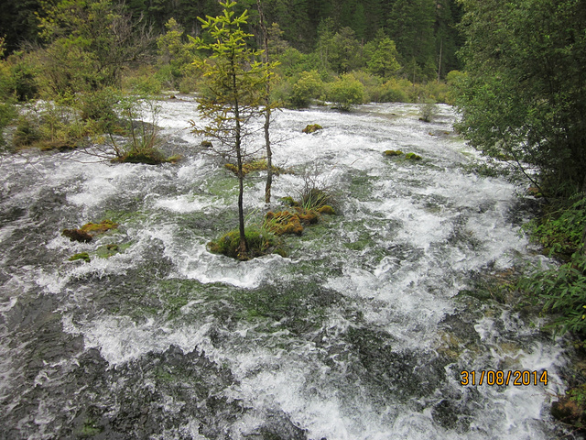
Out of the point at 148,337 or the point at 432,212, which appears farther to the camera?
the point at 432,212

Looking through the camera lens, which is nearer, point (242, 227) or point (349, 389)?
point (349, 389)

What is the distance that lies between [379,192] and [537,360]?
5.82 m

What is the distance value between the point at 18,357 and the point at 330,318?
13.0 feet

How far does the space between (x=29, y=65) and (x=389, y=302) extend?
18664mm

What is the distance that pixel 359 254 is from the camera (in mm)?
6441

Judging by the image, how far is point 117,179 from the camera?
9641 mm

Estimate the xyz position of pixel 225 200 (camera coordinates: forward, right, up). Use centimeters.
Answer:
(876, -177, 52)

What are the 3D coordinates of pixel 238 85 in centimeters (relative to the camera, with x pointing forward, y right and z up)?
(521, -85, 210)

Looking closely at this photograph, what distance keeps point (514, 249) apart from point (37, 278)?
848 centimetres

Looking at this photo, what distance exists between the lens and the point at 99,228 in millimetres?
7086

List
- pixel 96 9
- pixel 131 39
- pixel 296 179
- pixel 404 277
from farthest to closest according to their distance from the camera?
pixel 131 39 > pixel 96 9 > pixel 296 179 > pixel 404 277

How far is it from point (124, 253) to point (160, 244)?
2.17 feet

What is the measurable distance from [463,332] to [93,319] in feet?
16.8

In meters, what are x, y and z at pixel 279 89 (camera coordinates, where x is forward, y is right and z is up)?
(21.73, -0.87, 8.53)

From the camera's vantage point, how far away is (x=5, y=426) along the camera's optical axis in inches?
128

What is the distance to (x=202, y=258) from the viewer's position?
6250 millimetres

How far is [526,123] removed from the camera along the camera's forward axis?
656 centimetres

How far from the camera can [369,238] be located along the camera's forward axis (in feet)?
22.9

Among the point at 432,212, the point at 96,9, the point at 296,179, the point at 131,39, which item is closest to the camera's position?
the point at 432,212

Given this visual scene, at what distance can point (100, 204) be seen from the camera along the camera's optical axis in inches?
325

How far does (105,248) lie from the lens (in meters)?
6.41

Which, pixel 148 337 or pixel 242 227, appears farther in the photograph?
pixel 242 227
